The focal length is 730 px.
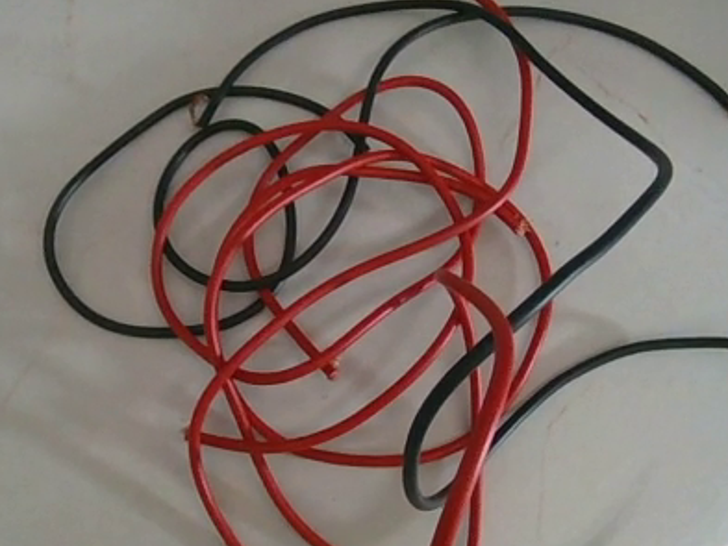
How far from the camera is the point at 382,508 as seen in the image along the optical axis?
19.3cm

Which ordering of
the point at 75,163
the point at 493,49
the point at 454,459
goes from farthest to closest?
the point at 493,49 > the point at 75,163 > the point at 454,459

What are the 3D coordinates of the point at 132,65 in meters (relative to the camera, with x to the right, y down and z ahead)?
(-0.074, -0.066, 0.231)

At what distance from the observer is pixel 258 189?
0.212 metres

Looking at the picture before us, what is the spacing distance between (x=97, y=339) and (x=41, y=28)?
10.7 centimetres

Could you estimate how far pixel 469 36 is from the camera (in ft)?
0.790

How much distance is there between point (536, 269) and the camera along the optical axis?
217 millimetres

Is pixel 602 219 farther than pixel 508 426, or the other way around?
pixel 602 219

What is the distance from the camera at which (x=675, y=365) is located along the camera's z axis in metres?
0.210

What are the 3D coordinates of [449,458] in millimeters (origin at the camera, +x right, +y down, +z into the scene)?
(23, 51, 198)

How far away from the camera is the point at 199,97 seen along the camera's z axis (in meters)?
0.227

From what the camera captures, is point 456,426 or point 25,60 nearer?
point 456,426

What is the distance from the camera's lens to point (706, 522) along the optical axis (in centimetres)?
19.7

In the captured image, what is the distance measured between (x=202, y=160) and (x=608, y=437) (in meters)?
0.142

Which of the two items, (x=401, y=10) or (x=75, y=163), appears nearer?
(x=75, y=163)

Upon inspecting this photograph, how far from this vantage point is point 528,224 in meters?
0.217

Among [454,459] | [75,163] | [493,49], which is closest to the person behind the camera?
[454,459]

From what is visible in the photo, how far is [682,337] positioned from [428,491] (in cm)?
8.5

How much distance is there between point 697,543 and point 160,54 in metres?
0.213

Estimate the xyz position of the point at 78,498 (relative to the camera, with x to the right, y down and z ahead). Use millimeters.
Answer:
(-77, 61, 189)

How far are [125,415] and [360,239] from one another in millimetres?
84

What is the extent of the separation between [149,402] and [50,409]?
0.028 meters

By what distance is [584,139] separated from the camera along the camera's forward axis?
0.231 metres
